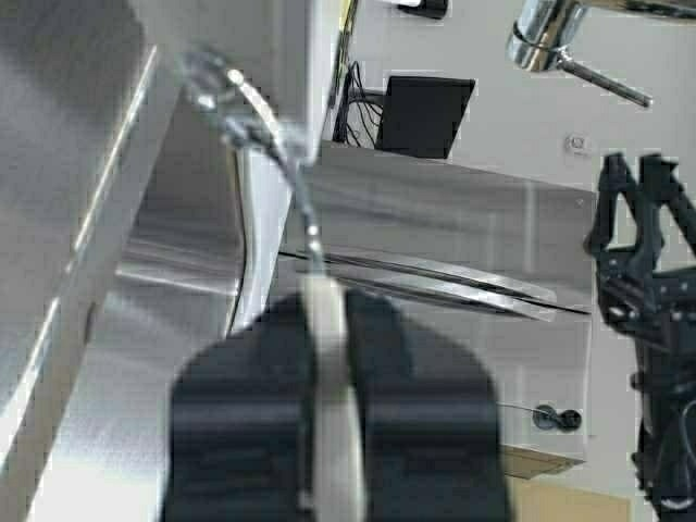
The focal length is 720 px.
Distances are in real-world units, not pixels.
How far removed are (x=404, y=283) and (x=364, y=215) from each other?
28.2 centimetres

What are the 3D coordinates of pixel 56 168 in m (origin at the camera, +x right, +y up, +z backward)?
(-0.138, 0.054, -0.338)

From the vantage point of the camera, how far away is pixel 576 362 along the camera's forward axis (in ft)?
7.080

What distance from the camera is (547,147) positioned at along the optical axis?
352.3 centimetres

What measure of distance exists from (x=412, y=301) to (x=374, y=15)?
6.972ft

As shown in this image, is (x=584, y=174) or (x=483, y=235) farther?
(x=584, y=174)

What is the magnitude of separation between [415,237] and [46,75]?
6.577 feet

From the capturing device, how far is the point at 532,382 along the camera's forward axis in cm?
212.0

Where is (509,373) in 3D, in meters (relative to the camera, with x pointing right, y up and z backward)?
(0.466, -0.267, -2.127)

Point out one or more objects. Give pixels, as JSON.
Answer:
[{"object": "handle", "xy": [328, 401]}]

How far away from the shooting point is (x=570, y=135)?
3.537m

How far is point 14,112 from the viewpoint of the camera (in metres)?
0.342

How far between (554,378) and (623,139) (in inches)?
72.55

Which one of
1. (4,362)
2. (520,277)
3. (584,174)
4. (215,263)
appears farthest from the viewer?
(584,174)

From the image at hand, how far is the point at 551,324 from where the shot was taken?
86.81 inches

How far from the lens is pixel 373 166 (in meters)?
2.460

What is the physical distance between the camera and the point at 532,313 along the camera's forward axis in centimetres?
221.0

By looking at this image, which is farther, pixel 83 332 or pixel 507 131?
pixel 507 131
